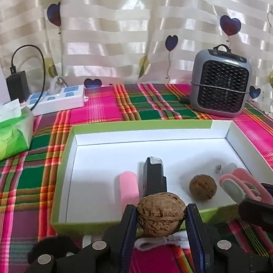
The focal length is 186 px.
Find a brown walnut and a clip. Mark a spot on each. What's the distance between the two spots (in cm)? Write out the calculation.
Brown walnut: pixel (161, 216), depth: about 10.9 cm
Clip: pixel (239, 182), depth: about 13.6 cm
Offset in the image plane: about 6.4 cm
Depth offset = 13.6 - 10.9 = 2.7 cm
Distance = sqrt(offset in the image plane^2 + depth offset^2) = sqrt(6.4^2 + 2.7^2) = 6.9 cm
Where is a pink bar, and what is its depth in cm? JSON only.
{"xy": [128, 188], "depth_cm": 17.5}
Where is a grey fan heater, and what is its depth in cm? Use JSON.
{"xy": [219, 88], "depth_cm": 32.1}
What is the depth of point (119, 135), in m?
0.254
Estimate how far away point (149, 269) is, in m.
0.142
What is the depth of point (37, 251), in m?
0.110
